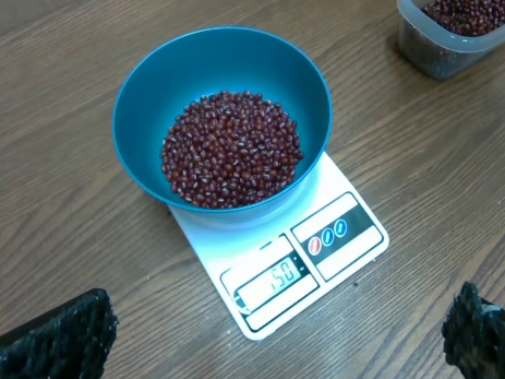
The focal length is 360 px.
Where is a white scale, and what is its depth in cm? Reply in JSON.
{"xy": [279, 255], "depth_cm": 30.9}
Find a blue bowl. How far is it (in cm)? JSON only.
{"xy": [233, 58], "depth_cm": 32.2}
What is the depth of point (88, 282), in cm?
31.6
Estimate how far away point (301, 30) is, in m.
0.444
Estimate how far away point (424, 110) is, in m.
0.395
